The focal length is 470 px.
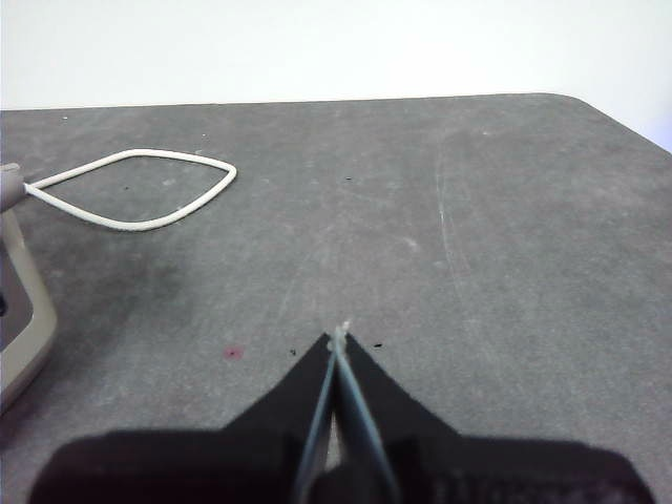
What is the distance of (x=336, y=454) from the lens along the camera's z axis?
23.1 centimetres

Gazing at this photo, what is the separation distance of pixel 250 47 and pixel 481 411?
1.993 feet

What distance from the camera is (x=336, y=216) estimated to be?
430mm

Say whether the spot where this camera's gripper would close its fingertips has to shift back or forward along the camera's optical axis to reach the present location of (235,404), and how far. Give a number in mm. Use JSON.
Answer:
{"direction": "forward", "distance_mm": 123}

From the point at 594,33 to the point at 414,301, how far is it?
2.008 ft

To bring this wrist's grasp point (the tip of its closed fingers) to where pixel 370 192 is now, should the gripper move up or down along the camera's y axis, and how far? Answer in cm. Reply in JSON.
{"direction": "up", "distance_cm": 8.4}

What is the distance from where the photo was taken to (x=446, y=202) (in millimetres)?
453

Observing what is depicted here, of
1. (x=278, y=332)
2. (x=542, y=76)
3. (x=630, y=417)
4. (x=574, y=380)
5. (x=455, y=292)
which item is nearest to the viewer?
(x=630, y=417)

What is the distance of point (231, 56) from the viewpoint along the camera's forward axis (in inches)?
27.02

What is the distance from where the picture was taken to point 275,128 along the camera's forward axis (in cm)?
62.8

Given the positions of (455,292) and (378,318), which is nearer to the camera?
(378,318)

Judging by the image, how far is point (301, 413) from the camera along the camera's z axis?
8.6 centimetres

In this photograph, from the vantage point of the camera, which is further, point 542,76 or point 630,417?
point 542,76

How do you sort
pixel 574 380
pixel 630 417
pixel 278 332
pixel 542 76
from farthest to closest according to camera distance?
pixel 542 76
pixel 278 332
pixel 574 380
pixel 630 417

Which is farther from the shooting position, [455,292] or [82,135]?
[82,135]

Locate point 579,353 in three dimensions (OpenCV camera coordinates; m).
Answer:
(0.142, 0.062, 0.289)

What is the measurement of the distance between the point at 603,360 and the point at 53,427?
0.308m

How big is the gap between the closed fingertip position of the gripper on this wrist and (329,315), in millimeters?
184

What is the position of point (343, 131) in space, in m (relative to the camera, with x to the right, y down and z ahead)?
(-0.001, -0.156, 0.620)

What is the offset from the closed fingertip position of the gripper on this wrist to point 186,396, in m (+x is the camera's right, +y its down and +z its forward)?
(-0.087, 0.054, 0.127)

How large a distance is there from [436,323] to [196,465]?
269 mm

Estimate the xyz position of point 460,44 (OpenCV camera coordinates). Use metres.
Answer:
(0.171, -0.304, 0.702)

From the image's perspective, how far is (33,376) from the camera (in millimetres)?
256

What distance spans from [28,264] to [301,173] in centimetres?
29.8

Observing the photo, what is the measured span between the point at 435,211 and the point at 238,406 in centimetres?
25.9

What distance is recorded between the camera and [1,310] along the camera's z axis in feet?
0.750

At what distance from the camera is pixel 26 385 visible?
255 millimetres
